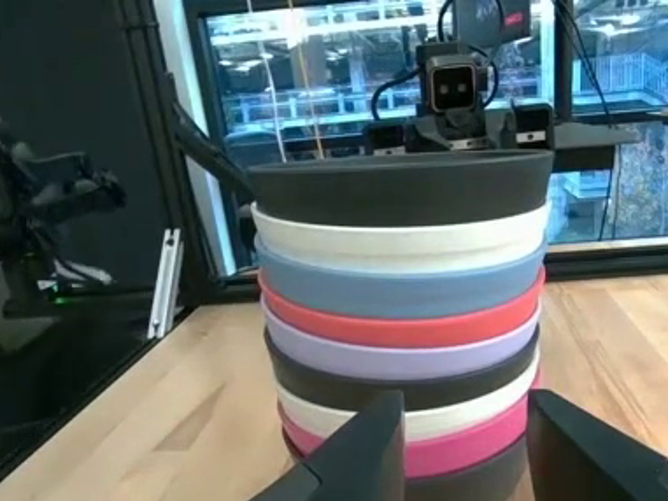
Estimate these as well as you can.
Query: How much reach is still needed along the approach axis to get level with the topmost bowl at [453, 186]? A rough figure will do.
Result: Approximately 13 centimeters.
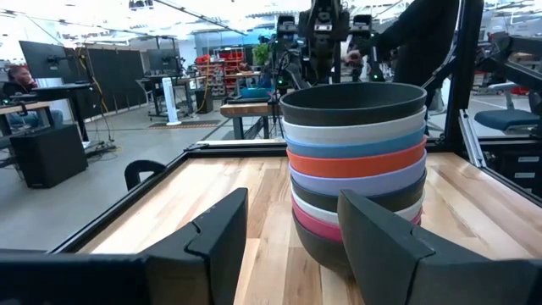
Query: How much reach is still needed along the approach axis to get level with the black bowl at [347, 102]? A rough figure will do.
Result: Approximately 25 centimeters.
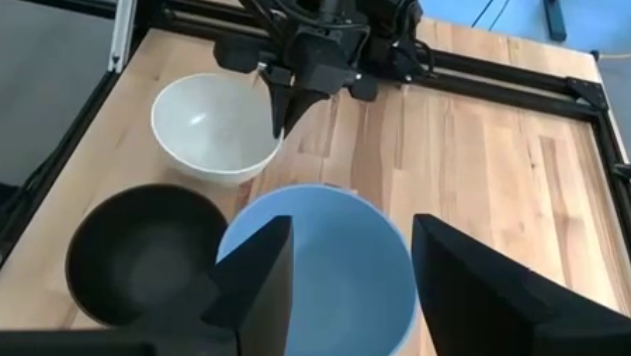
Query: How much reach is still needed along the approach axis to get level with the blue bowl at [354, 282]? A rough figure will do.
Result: Approximately 21 centimeters.
